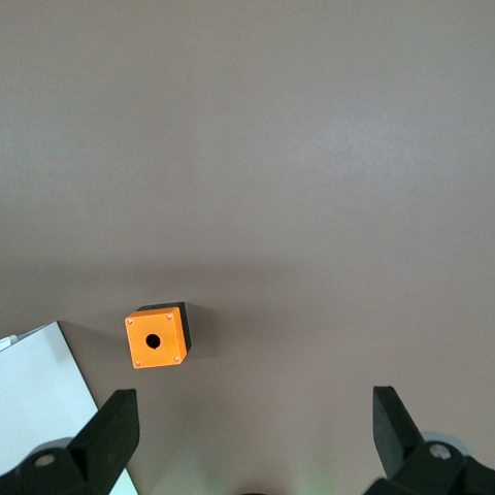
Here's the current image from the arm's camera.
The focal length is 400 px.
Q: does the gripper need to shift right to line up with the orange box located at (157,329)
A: no
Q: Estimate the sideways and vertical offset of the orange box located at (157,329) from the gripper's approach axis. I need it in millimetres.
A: 162 millimetres left, 100 millimetres down
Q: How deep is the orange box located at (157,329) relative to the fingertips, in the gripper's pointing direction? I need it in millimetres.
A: 393 millimetres
